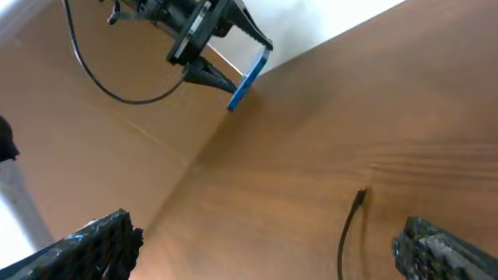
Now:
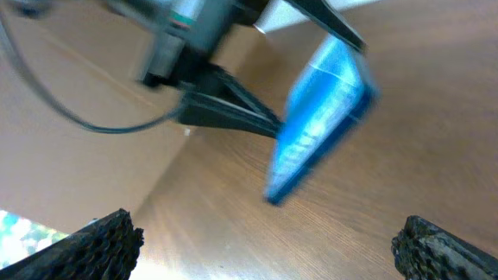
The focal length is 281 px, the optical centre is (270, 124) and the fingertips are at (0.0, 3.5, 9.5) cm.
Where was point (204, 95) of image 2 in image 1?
[196, 68]
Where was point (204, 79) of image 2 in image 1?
[197, 63]
